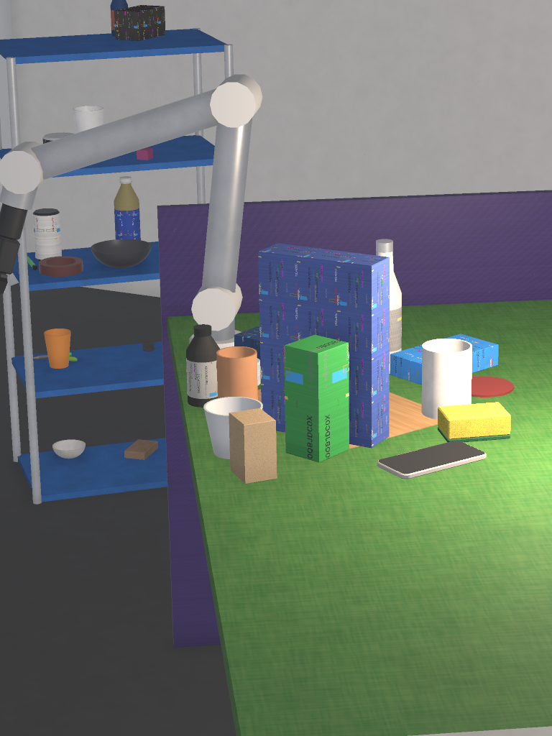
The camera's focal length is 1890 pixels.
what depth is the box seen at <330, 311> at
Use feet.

Approx. 9.5 feet

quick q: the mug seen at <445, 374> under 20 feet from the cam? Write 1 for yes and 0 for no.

1

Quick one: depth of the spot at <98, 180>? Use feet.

Approx. 21.0 feet

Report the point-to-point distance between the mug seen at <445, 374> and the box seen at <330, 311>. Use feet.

Approx. 0.8 feet

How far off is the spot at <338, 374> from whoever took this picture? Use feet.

Approx. 9.4 feet

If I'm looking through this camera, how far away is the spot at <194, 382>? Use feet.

Approx. 10.3 feet

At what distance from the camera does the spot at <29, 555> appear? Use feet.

Approx. 14.2 feet

